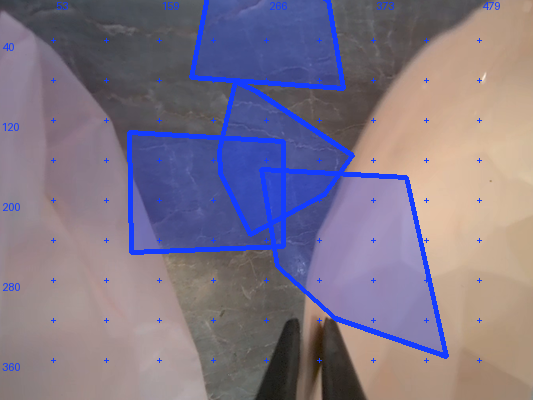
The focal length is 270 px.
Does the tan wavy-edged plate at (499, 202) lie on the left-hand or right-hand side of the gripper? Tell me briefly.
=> Should be right.
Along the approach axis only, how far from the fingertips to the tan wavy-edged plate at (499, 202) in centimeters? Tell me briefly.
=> About 7.5 cm.
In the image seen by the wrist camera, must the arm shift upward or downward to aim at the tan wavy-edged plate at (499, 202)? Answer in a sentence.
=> It has to go up to point at the tan wavy-edged plate at (499, 202).
